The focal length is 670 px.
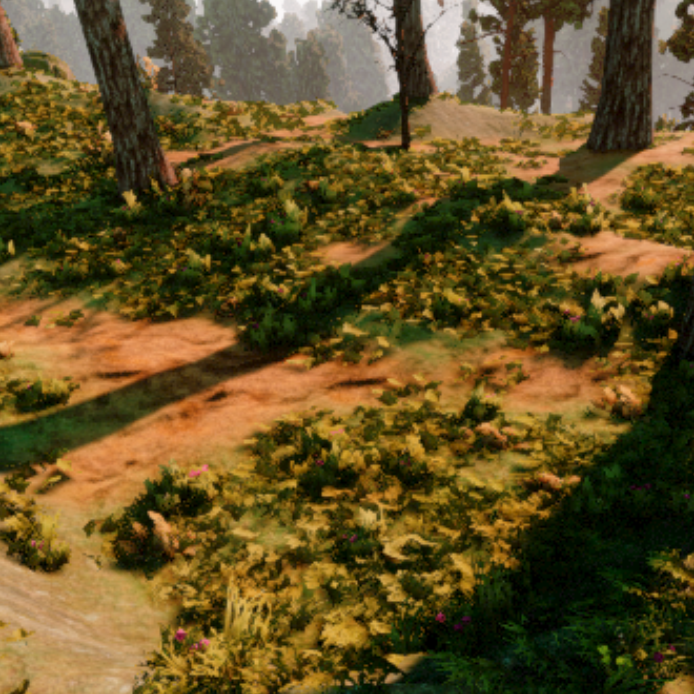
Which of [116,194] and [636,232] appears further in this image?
[116,194]

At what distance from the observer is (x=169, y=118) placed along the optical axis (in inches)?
749

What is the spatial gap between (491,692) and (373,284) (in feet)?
26.0

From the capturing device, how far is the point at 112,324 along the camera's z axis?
9904 mm

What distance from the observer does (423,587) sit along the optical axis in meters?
4.51

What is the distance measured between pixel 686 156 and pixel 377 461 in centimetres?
1340

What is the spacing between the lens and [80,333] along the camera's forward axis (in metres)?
9.66

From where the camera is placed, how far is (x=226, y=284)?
1052 centimetres

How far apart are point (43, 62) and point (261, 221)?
2523 cm

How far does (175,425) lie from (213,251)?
4.75 metres

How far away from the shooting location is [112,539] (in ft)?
18.4

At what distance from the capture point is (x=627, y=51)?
15996 millimetres

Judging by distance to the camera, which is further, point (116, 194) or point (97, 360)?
point (116, 194)

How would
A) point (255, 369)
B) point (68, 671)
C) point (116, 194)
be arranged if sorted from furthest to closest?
point (116, 194), point (255, 369), point (68, 671)

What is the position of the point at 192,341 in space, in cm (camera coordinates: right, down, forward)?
(-202, -1, 927)

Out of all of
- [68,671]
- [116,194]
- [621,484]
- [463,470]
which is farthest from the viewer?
[116,194]

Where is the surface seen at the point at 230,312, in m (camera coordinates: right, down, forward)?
(-1.63, -0.43, 9.99)

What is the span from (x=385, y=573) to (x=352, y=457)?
142cm

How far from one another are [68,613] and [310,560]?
5.44 ft

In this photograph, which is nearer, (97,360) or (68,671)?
(68,671)

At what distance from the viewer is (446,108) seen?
20.3 metres

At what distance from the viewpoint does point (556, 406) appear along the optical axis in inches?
273

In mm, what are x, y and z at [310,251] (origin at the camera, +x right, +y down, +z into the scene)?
(-543, -1465, 11234)
